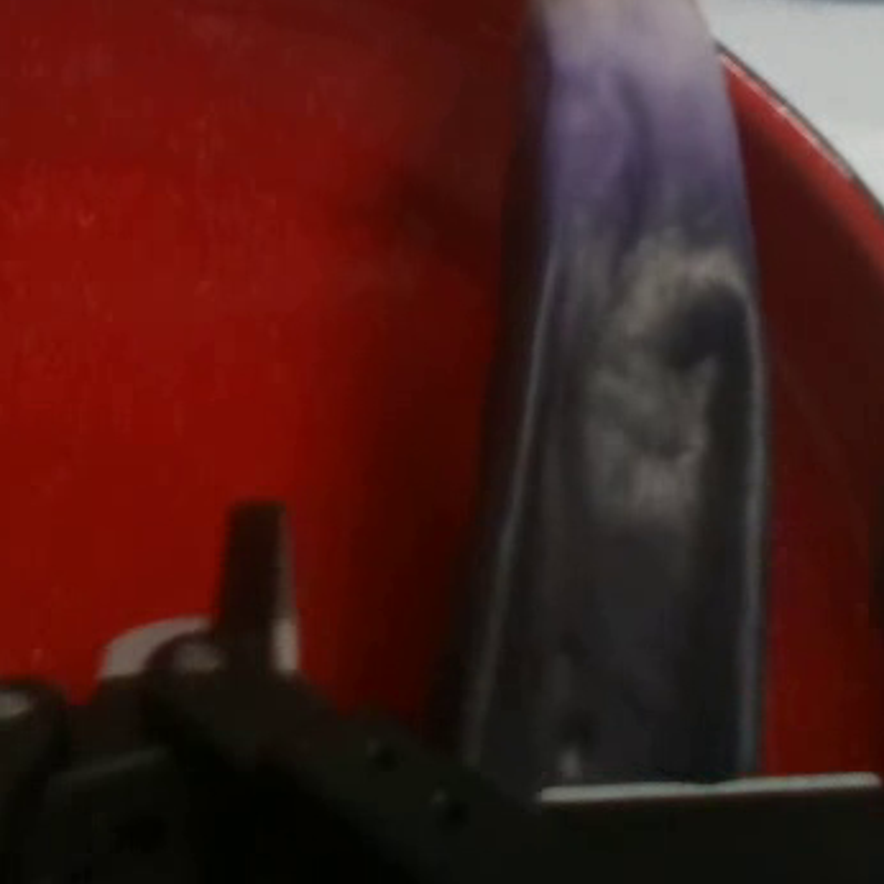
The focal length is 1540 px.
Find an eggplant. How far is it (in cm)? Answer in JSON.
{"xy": [611, 632], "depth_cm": 17.8}
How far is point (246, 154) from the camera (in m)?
0.259
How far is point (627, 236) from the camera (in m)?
0.200
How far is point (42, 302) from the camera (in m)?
0.242
